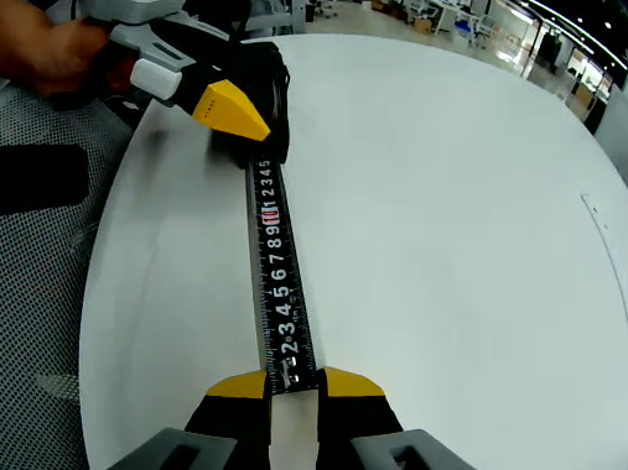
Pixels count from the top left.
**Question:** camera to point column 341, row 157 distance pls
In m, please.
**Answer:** 0.196 m

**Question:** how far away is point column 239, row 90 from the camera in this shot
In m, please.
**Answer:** 0.157 m

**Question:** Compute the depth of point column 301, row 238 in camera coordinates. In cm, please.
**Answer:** 16.1 cm

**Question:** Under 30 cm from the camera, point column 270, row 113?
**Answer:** yes

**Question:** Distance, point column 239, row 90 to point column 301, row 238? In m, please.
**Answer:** 0.111 m

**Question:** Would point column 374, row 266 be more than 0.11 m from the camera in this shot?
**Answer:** yes

